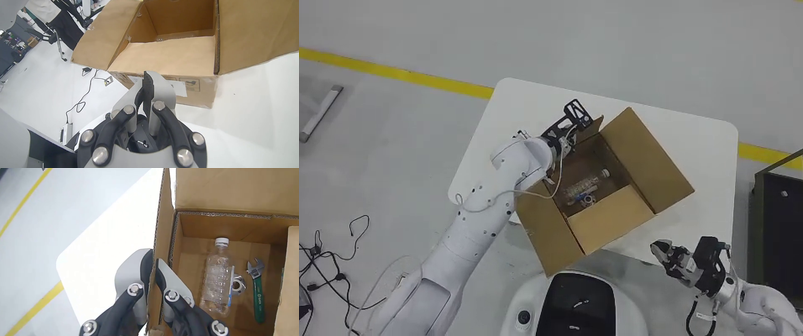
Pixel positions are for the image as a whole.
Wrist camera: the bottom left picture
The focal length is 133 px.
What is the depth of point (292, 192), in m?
0.161
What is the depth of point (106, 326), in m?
0.069
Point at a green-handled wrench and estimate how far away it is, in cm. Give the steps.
Location: (258, 296)
Endpoints: (255, 258), (255, 321)
Size in pixels = 321 - 258 = 63 px
Actual size: about 13.5 cm
Depth = focal length * actual size / size in pixels = 133 * 13.5 / 63 = 28.5 cm
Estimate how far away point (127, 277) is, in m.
0.102
